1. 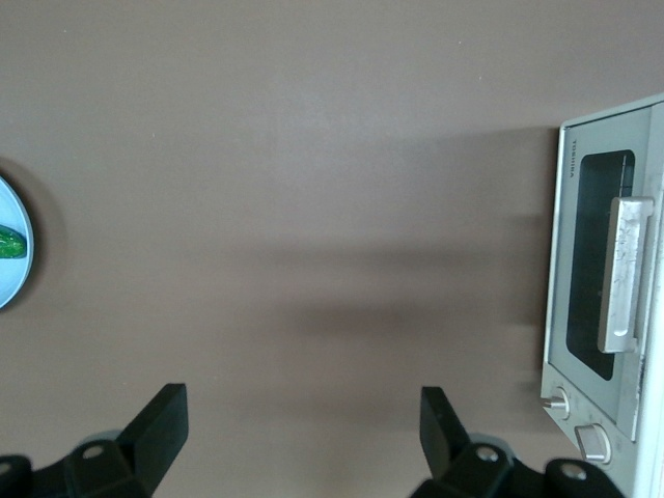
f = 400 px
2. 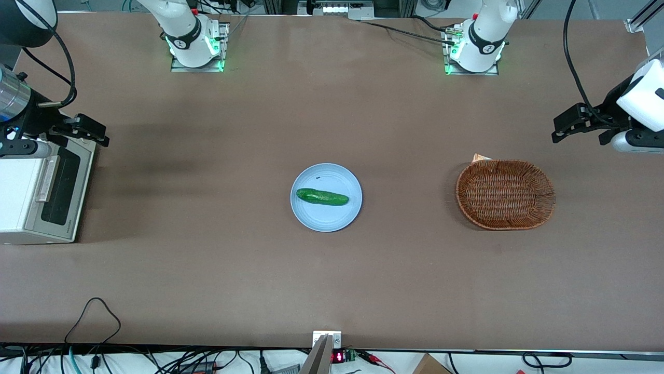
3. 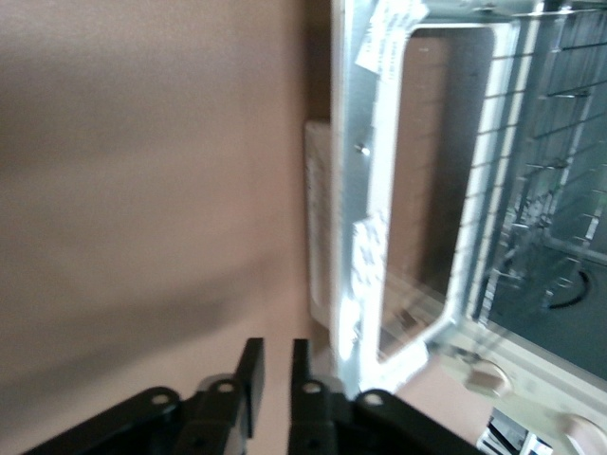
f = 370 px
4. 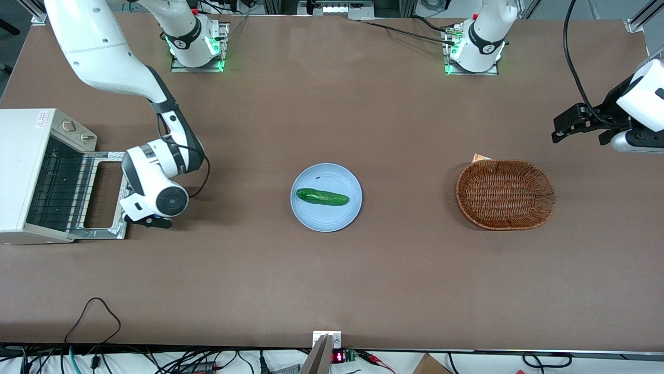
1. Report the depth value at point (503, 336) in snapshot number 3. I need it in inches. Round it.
about 12 in
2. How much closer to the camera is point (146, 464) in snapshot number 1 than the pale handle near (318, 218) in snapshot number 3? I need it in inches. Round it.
4 in
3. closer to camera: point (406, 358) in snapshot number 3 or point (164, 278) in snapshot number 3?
point (164, 278) in snapshot number 3
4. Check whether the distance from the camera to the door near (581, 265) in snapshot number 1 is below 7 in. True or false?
false
